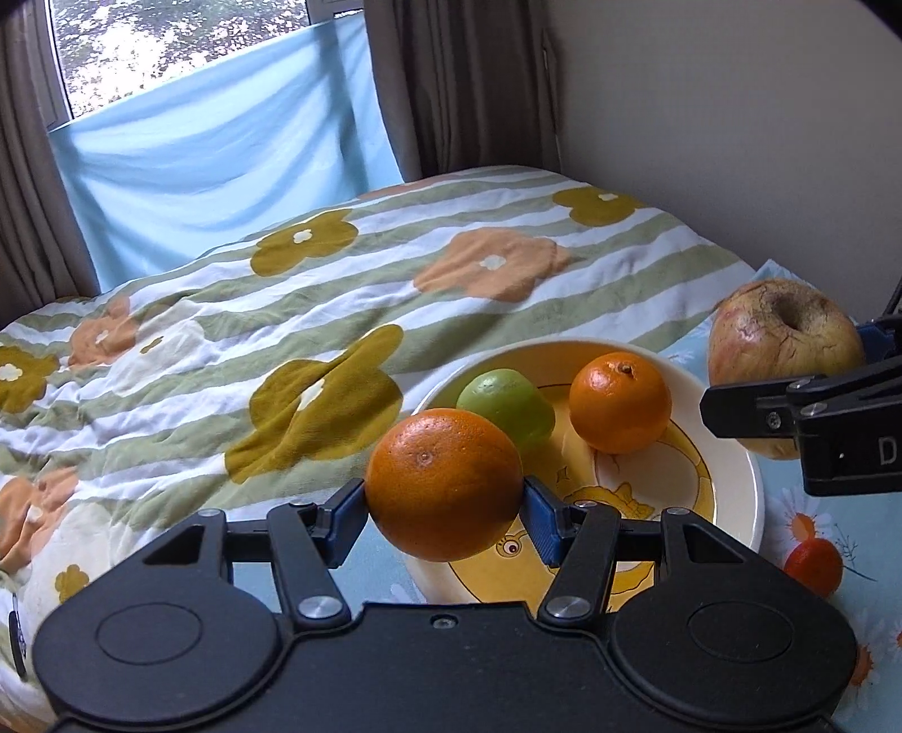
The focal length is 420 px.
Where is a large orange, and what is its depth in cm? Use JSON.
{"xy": [444, 482], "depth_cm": 12.9}
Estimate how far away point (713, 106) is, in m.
0.652
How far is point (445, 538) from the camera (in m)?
0.130
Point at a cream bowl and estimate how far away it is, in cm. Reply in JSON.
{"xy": [739, 485], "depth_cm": 18.4}
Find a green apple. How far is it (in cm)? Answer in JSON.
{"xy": [508, 401], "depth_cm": 21.7}
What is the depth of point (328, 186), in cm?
129.5
